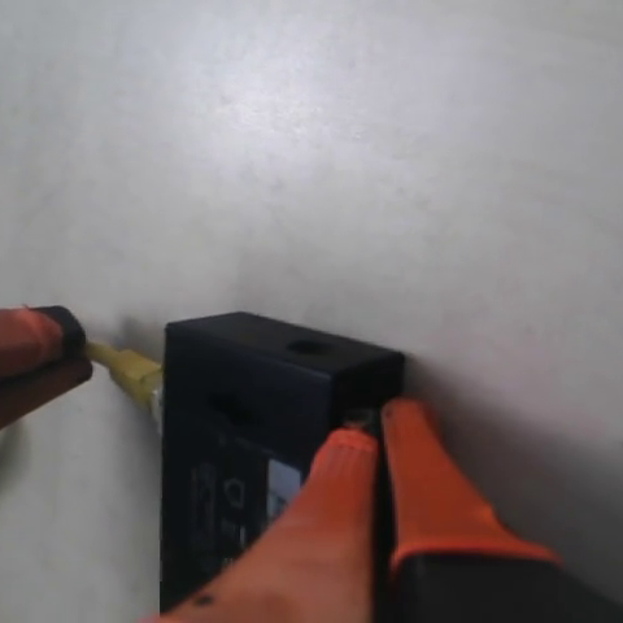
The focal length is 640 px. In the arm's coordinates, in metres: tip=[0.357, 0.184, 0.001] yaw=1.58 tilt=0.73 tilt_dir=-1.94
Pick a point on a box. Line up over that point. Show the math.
Box: pixel (242, 390)
Spot straight below the gripper: (422, 446)
Gap right in the image ≈ -0.025 m
Gap up in the image ≈ 0.012 m
Image right, in the arm's axes = (cos(yaw), sin(yaw)) = (cos(1.58), sin(1.58)) = (-0.009, 1.000)
Image up, in the arm's axes = (-sin(yaw), cos(yaw)) = (-1.000, -0.009)
Move = gap right × image right + gap up × image up = -0.025 × (-0.009, 1.000) + 0.012 × (-1.000, -0.009) = (-0.012, -0.025) m
Target = tip + move = (0.357, 0.184) + (-0.012, -0.025) = (0.345, 0.159) m
Length of the move = √((-0.012)² + (-0.025)²) = 0.028 m
Lined up before the move (within 0.02 m)? 0.028 ≥ 0.02, so no
